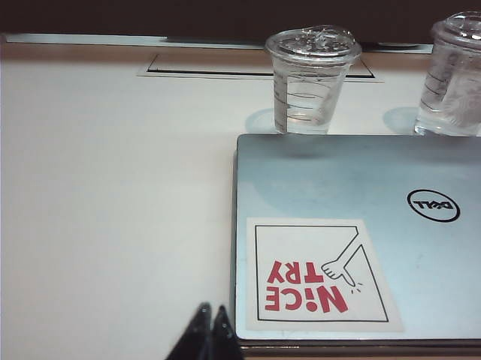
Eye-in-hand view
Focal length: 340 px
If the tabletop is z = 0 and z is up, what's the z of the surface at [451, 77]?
roughly 8.0 centimetres
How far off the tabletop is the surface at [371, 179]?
roughly 1.7 centimetres
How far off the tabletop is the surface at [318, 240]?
roughly 1.7 centimetres
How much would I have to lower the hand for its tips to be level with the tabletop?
roughly 11.8 centimetres
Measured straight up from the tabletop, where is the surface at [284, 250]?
roughly 1.8 centimetres
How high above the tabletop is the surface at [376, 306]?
roughly 1.7 centimetres
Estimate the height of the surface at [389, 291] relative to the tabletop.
roughly 1.7 centimetres
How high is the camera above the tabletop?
roughly 20.6 centimetres
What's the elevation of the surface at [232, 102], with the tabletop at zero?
roughly 0.0 centimetres
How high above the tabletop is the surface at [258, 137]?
roughly 1.6 centimetres
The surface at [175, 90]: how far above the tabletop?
roughly 0.0 centimetres
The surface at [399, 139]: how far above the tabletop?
roughly 1.7 centimetres
